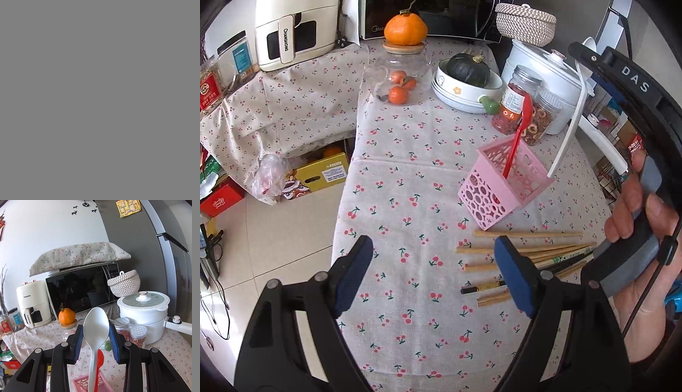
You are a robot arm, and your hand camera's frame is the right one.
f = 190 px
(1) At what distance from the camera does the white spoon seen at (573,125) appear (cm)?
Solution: That's 12.4 cm.
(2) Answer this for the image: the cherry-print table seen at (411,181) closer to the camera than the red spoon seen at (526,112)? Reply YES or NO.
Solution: NO
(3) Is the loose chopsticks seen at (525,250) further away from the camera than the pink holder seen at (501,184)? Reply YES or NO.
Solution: YES
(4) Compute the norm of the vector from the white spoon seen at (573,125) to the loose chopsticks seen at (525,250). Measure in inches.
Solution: roughly 7.2 in
